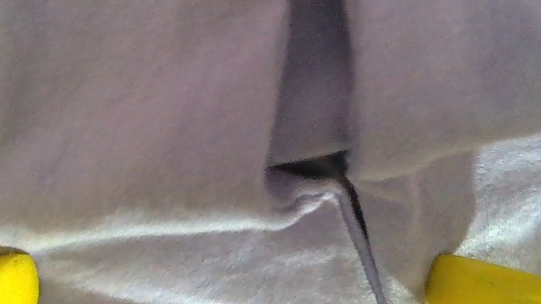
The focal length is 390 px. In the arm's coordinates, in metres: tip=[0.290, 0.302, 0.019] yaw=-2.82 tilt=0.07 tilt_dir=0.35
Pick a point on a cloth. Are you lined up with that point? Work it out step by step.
Cloth: pixel (127, 50)
Where the gripper would land: (231, 273)
Error right in the picture ≈ -0.019 m
Error up in the picture ≈ 0.054 m
Picture right, in the arm's axes = (cos(yaw), sin(yaw)) = (cos(-2.82), sin(-2.82)) = (-0.949, -0.316)
Picture up, in the arm's axes = (-sin(yaw), cos(yaw)) = (0.316, -0.949)
Move = error right × picture right + error up × picture up = -0.019 × (-0.949, -0.316) + 0.054 × (0.316, -0.949) = (0.035, -0.045) m
Goal = tip + move = (0.290, 0.302) + (0.035, -0.045) = (0.325, 0.257) m
Distance to move = √(0.035² + (-0.045)²) = 0.057 m
Lined up (within 0.02 m)? 0.057 ≥ 0.02, so no
